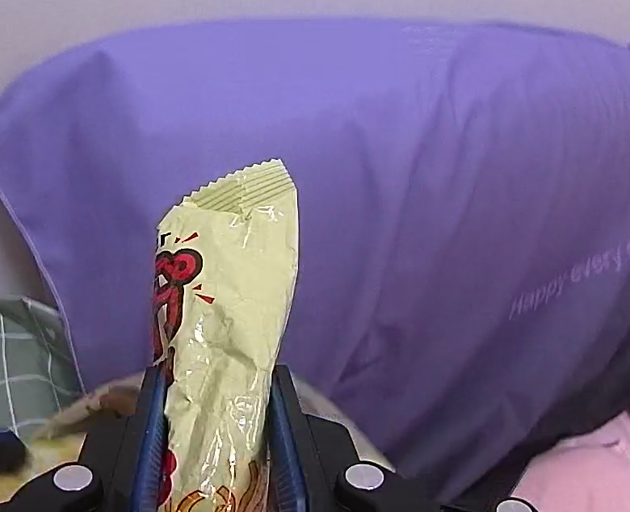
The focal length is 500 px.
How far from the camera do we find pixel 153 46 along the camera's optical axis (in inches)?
13.52

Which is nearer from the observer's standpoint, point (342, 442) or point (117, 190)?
point (342, 442)

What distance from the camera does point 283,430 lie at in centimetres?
9.6

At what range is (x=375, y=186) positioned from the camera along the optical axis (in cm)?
37.2

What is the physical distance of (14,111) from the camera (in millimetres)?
318

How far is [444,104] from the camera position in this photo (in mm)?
409

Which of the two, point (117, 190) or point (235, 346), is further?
point (117, 190)

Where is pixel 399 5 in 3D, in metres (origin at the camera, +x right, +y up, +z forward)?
(0.099, 0.260, 0.475)

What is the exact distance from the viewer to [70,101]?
0.33 metres

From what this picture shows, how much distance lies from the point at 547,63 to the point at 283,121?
0.36 m

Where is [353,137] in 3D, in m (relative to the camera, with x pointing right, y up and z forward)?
(0.030, 0.088, 0.367)

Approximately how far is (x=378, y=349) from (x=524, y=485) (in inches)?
11.97

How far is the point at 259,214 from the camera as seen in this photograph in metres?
0.14

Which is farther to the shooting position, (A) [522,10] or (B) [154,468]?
(A) [522,10]

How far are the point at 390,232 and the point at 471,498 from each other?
13.63 inches

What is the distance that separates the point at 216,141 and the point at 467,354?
0.32 metres

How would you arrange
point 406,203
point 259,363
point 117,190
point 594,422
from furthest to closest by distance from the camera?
point 594,422, point 406,203, point 117,190, point 259,363

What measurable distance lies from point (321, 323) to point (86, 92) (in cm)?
24.6

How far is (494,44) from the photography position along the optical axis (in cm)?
48.4

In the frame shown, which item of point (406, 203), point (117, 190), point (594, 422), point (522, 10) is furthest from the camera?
point (594, 422)

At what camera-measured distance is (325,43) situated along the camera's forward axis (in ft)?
1.30

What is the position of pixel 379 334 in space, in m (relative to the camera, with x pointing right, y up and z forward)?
(0.054, -0.065, 0.411)

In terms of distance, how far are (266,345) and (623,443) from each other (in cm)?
76.7
